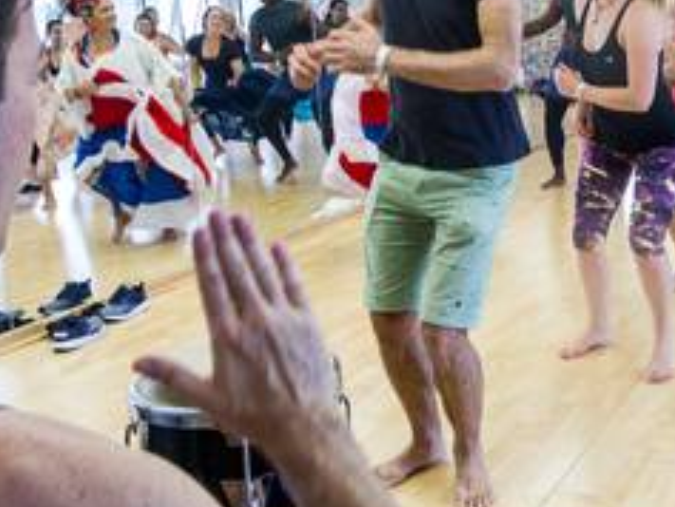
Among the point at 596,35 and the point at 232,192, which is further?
the point at 232,192

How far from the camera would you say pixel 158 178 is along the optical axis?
19.6 feet

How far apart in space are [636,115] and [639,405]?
92 centimetres

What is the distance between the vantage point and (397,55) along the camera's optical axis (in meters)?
2.52

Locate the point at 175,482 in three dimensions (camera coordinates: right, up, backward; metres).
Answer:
(-0.10, -0.14, -0.70)

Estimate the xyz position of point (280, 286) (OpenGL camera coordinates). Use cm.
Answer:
(-4, -3, -87)

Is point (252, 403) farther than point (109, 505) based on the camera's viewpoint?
Yes

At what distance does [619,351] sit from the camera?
150 inches

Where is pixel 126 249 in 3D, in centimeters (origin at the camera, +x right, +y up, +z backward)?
(-109, 2, -619)

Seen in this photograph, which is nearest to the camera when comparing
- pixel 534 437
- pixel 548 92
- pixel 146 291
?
pixel 534 437

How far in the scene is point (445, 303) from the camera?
8.53ft

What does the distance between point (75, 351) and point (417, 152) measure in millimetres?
2293

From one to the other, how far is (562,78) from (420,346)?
129 centimetres

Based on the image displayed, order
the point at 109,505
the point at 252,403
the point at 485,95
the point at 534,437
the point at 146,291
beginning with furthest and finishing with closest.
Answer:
the point at 146,291
the point at 534,437
the point at 485,95
the point at 252,403
the point at 109,505

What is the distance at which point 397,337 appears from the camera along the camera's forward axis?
2.78 metres

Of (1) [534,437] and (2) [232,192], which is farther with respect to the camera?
(2) [232,192]

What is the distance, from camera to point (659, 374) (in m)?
3.46

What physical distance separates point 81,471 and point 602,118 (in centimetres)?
300

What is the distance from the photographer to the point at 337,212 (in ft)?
23.4

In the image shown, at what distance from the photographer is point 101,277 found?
18.7 feet

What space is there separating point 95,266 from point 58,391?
75.8 inches

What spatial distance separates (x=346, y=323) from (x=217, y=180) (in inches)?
92.6

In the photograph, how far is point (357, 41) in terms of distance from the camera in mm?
2491
